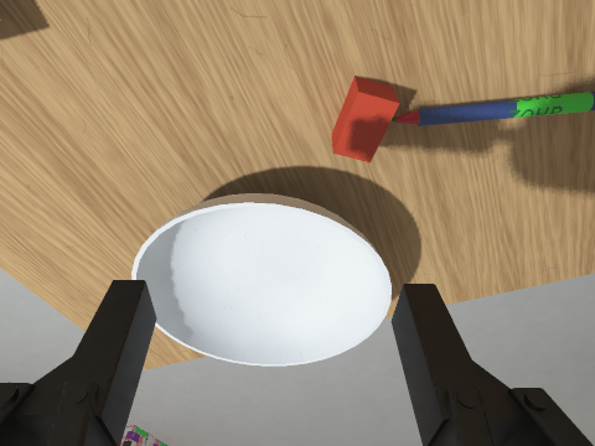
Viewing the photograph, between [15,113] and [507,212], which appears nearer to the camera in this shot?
[15,113]

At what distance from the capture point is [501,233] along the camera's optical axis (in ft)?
0.95

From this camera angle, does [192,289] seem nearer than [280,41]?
No

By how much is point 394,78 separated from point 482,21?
4.6cm

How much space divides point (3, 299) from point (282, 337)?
194.6cm

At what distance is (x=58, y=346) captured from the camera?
79.40 inches

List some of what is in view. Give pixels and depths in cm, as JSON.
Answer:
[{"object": "bowl", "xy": [263, 280], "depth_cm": 32.3}, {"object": "pen", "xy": [528, 107], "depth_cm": 21.7}, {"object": "block", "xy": [363, 119], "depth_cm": 21.0}]

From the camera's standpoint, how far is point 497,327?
6.031ft

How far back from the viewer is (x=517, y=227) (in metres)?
0.29

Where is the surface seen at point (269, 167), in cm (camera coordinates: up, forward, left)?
(3.5, 25.5, 1.8)

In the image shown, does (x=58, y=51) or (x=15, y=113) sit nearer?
(x=58, y=51)

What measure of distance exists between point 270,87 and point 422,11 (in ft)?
0.27

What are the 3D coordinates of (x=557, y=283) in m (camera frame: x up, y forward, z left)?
(-0.236, 1.629, -1.017)

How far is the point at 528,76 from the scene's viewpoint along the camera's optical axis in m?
0.22

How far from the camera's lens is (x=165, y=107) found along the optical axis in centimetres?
22.8

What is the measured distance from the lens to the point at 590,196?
268 millimetres

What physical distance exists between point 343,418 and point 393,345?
860mm

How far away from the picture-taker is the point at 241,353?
33.3cm
